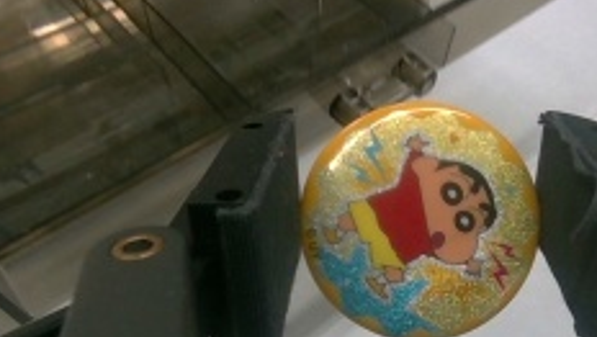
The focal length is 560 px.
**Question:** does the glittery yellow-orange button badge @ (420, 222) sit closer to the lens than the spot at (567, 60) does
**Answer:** Yes.

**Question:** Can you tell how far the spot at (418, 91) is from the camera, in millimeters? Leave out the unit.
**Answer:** 164

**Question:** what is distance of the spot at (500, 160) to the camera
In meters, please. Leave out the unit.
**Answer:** 0.090

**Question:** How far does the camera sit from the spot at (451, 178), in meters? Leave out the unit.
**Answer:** 0.090

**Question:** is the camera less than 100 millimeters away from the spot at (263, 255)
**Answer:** Yes.

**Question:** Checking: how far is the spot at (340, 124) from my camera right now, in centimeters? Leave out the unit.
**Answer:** 16.1

